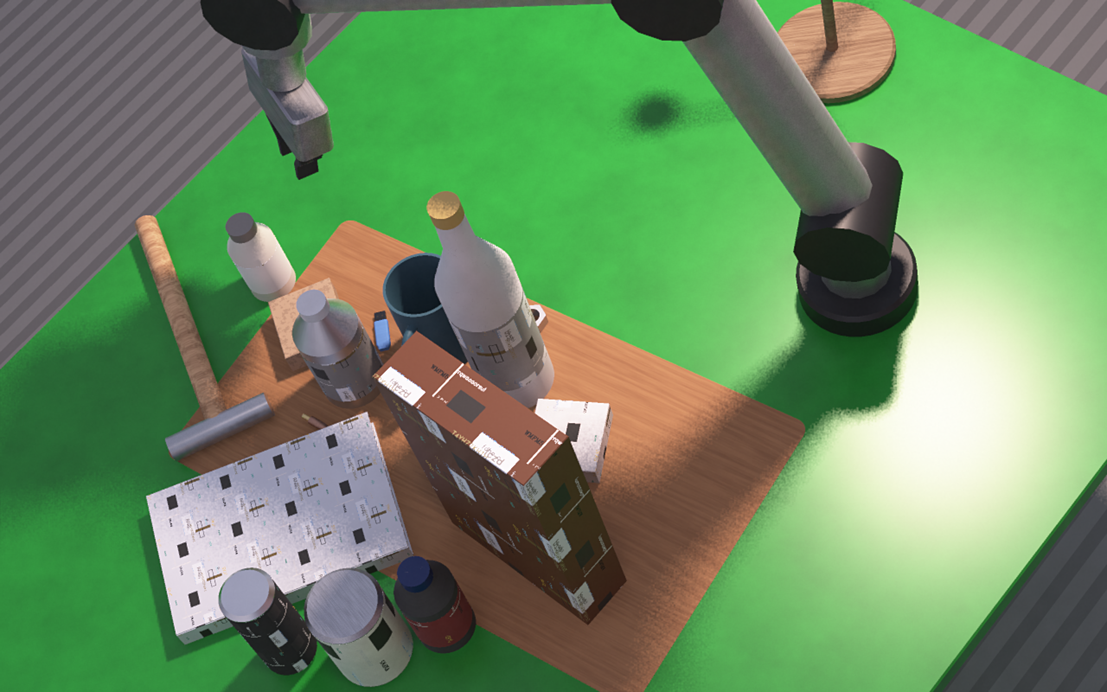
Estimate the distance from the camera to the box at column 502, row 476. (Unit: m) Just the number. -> 1.56
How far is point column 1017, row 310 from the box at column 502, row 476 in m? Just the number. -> 0.59
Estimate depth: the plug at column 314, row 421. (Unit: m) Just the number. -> 1.94
